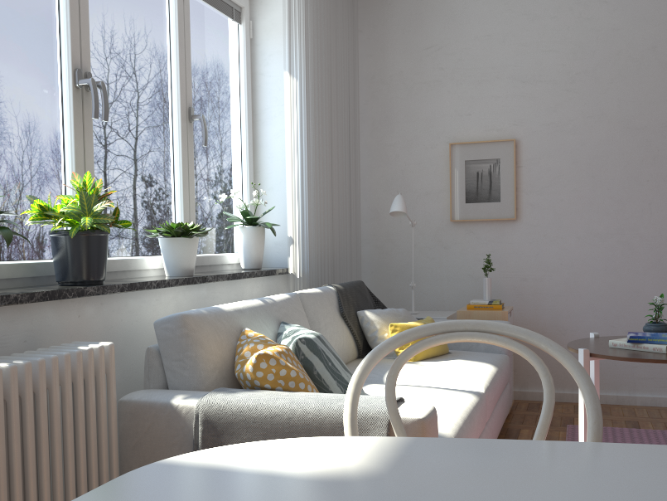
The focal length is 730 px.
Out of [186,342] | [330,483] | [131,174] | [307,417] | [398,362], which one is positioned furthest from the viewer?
[131,174]

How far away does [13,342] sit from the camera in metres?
2.06

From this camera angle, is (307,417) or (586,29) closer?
(307,417)

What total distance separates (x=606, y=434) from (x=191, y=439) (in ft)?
8.62

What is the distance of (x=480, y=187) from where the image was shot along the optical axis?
4910 millimetres

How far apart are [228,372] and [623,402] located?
317 cm

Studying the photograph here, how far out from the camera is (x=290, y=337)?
2.71 meters

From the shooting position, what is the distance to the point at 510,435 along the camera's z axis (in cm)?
396

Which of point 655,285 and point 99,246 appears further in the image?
point 655,285

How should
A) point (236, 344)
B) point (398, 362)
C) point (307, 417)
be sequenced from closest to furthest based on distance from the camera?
point (398, 362), point (307, 417), point (236, 344)

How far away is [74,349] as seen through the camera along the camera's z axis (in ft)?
6.56

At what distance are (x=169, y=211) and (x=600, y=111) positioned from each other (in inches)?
113

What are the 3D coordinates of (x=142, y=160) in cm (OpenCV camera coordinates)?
(-82, -38, 315)

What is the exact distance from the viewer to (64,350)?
2.00 meters

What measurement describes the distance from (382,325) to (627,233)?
1.89 meters

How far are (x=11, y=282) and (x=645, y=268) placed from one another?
376 centimetres

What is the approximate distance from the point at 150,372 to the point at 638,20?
3.82 metres

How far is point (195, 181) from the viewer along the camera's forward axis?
3.58m

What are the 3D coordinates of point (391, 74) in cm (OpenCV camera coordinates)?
(40, -122, 514)

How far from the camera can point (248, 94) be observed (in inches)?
161

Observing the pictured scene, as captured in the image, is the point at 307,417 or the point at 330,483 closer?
the point at 330,483

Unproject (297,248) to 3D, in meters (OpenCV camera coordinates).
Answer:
(-0.19, -0.01, 3.92)

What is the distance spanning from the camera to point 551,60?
4800mm
